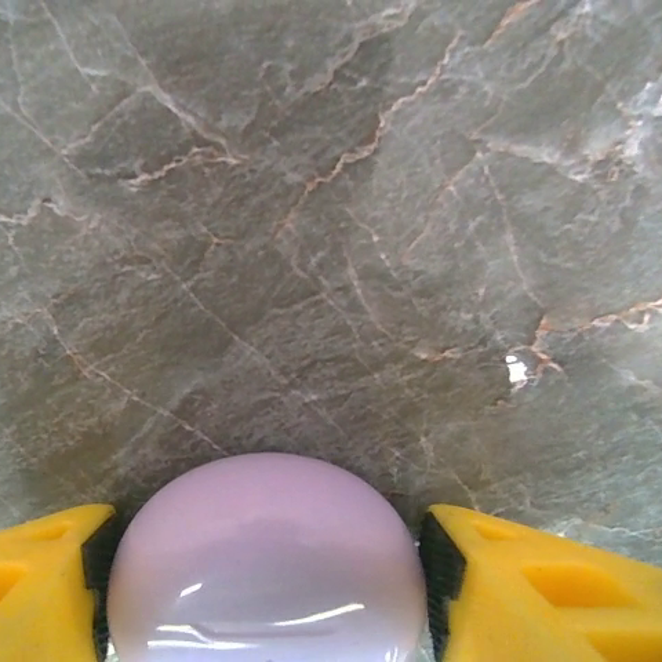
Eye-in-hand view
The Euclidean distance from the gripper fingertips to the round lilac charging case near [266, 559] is 1.9 cm.
